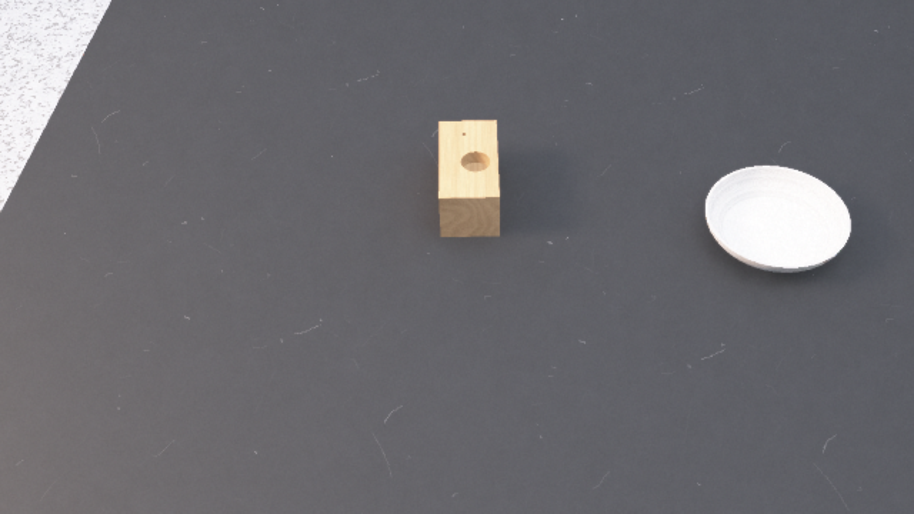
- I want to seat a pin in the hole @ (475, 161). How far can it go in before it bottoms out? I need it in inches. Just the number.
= 0.5
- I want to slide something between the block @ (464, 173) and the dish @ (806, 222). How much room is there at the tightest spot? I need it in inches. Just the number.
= 7.0
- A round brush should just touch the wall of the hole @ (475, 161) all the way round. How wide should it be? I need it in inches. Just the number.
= 1.0
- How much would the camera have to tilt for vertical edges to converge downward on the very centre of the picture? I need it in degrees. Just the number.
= 42
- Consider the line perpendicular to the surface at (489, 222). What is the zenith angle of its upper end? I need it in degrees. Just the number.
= 90
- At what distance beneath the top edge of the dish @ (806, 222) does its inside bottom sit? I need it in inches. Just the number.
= 0.8
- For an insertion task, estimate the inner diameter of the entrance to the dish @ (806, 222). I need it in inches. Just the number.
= 4.6
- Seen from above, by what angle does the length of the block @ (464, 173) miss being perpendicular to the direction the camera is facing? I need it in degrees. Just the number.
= 90
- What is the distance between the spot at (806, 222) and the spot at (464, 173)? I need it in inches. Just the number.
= 11.9
